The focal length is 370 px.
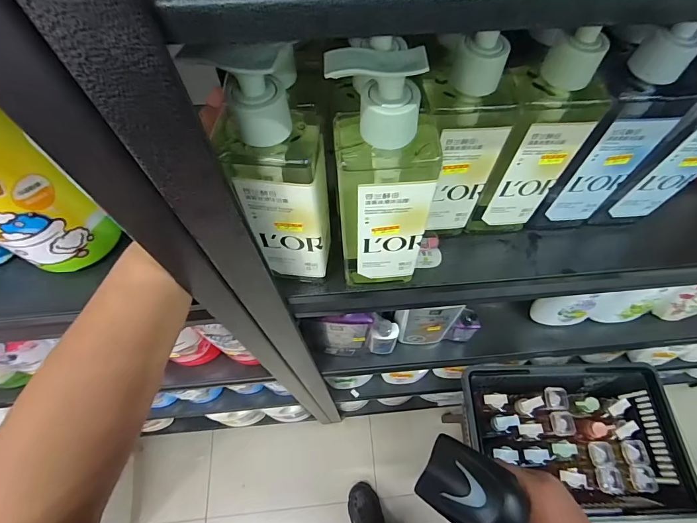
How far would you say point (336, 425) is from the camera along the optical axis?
144.3 centimetres

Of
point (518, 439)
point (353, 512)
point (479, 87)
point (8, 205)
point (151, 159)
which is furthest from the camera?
point (353, 512)

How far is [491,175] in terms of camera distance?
32.2cm

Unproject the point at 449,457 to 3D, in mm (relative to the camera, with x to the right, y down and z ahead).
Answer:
(103, 198, 362)

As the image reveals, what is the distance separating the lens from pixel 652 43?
0.815 feet

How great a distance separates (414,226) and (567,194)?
180mm

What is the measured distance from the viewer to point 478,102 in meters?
0.268

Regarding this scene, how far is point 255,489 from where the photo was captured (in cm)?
135.8

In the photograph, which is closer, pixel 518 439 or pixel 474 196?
pixel 474 196

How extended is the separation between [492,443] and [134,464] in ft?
4.184

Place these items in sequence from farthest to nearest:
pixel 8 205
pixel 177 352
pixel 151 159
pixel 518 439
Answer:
pixel 518 439
pixel 177 352
pixel 8 205
pixel 151 159

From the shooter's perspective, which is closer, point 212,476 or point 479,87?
point 479,87

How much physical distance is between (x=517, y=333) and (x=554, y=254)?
375 millimetres

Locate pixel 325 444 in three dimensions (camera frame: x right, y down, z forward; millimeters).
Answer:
(-84, 715, 1424)

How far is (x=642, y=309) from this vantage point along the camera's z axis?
64.1 centimetres

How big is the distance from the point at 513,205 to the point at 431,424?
4.224 ft

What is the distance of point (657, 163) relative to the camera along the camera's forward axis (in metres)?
0.315

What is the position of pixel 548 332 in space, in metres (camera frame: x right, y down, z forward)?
(0.390, 0.138, 0.694)

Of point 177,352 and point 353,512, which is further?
point 353,512

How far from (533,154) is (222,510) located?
61.13 inches

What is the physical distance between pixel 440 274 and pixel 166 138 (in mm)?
283

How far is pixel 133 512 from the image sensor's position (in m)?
1.308

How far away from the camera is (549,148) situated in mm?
296
